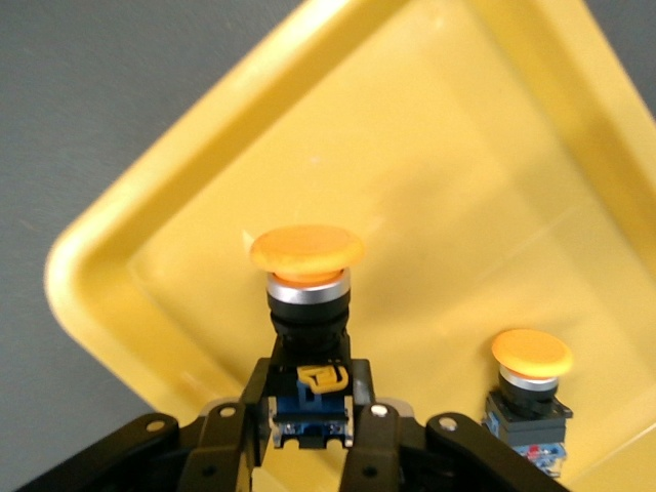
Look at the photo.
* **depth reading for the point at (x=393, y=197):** 0.203 m.
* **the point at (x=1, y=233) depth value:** 0.203 m.
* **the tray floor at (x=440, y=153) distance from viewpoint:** 0.198 m.
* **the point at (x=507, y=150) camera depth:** 0.199 m.
